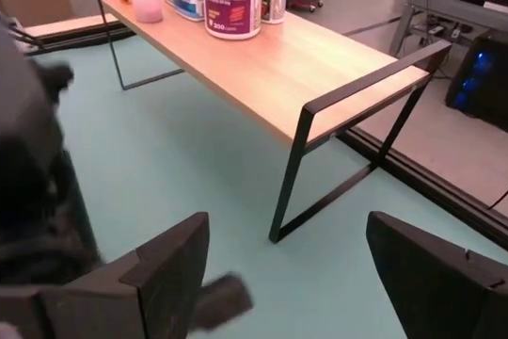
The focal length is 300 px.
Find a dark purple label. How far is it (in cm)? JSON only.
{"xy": [229, 13], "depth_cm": 32.5}
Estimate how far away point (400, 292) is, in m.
0.085
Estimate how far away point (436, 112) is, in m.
2.264
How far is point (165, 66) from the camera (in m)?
0.584
